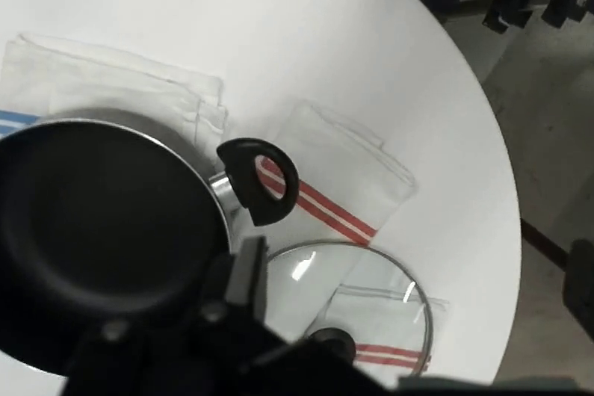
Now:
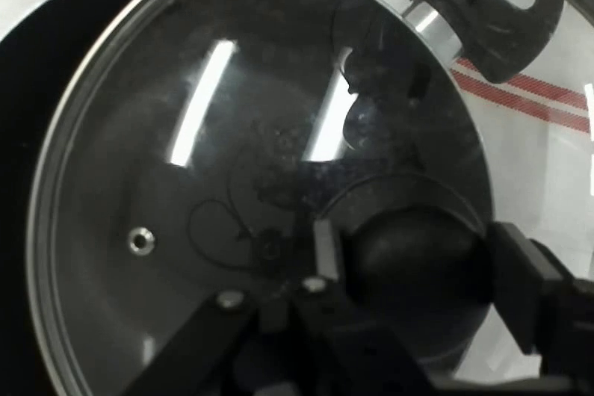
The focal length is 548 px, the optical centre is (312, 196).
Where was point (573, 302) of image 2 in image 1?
on the gripper
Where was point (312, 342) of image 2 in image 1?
on the gripper
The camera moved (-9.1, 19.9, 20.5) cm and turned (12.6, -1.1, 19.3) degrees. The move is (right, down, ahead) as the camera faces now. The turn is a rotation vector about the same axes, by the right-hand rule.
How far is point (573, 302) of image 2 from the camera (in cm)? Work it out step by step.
In image 1: it moves with the camera, so can't triangulate
Depth: about 12.2 cm
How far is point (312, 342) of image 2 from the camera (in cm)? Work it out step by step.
In image 1: it moves with the camera, so can't triangulate
Depth: about 10.8 cm
